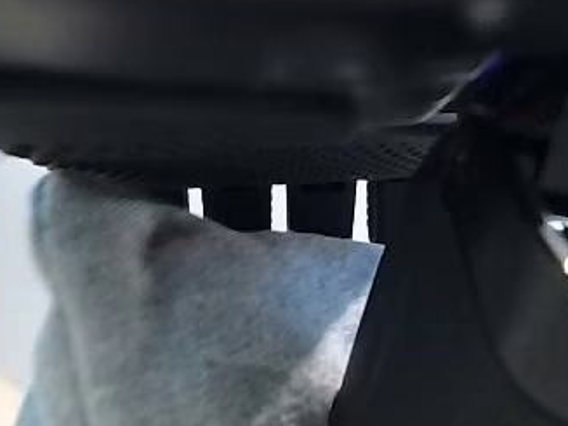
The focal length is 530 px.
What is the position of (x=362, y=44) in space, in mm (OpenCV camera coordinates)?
(9, -19, 59)

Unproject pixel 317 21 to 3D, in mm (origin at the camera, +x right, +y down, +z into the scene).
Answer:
(4, -20, 57)

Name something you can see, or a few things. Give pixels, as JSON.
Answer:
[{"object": "grey cloth", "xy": [169, 406]}]

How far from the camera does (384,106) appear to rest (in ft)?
0.214

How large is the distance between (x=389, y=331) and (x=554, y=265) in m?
0.023

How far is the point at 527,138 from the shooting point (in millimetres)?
62

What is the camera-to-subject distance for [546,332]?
0.055 m

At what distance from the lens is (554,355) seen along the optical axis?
5.5cm

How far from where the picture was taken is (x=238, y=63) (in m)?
0.060

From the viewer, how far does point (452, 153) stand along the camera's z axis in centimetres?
6.4

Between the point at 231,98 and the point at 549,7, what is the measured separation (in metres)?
0.035

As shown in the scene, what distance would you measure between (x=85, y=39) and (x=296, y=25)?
0.023 meters

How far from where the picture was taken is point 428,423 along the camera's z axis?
67 mm

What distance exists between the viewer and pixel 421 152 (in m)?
0.080

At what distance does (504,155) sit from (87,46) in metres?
0.048
